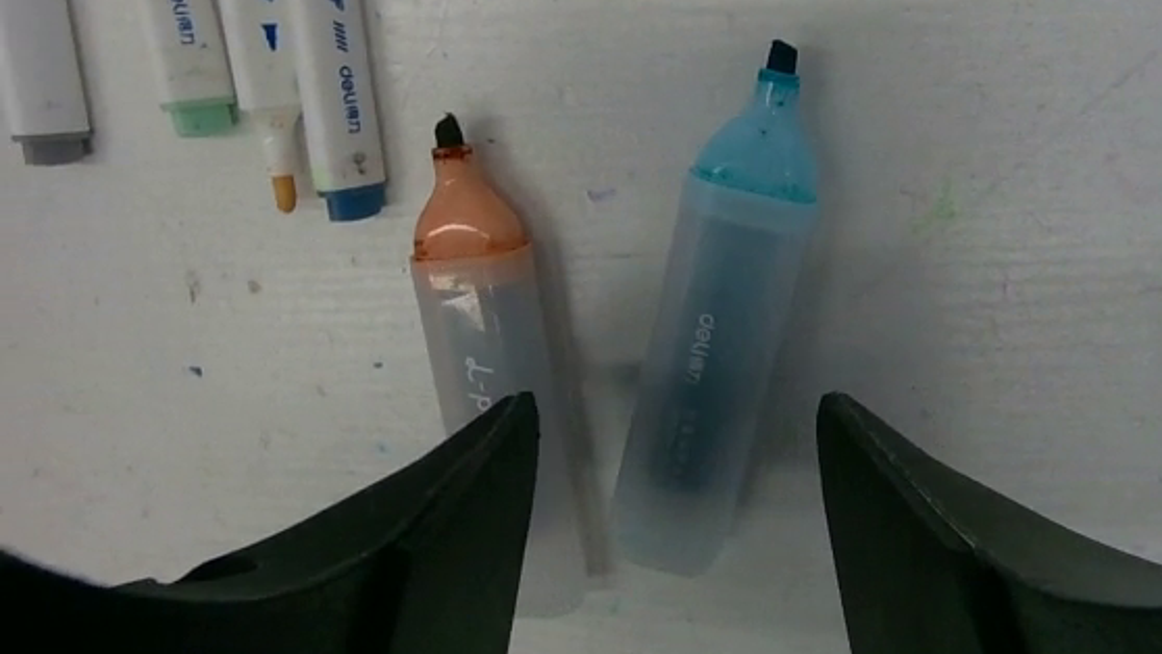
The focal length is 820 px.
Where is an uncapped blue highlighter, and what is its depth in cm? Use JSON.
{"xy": [717, 350], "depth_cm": 14.5}
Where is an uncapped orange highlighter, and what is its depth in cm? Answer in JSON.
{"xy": [484, 332], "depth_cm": 15.3}
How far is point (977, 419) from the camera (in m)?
0.15
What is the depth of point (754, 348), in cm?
14.6
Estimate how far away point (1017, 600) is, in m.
0.07
